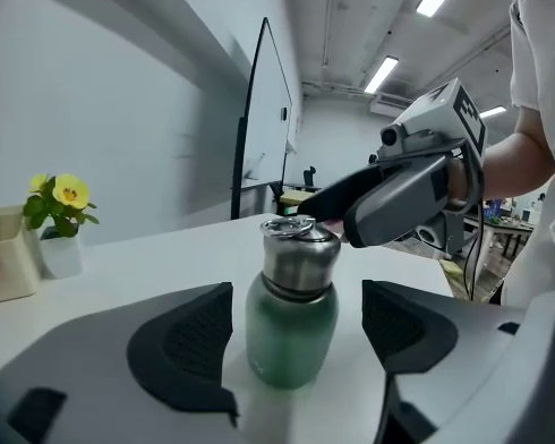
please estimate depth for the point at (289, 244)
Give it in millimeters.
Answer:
92 millimeters
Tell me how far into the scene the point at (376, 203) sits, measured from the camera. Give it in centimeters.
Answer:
8 centimeters
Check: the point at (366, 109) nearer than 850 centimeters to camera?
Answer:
Yes
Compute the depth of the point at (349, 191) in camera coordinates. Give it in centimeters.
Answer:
16 centimeters
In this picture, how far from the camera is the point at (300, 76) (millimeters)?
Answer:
2931 millimeters
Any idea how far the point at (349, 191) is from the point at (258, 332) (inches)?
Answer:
6 inches
